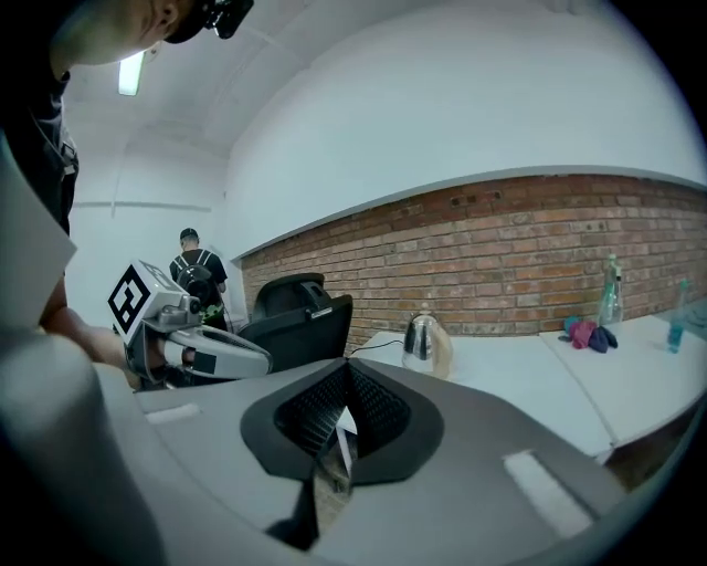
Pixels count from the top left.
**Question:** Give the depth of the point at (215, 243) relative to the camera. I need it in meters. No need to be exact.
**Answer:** 1.8

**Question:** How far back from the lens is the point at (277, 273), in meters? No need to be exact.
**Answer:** 1.5

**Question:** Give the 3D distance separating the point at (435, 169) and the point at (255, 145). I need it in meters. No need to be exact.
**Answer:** 1.9

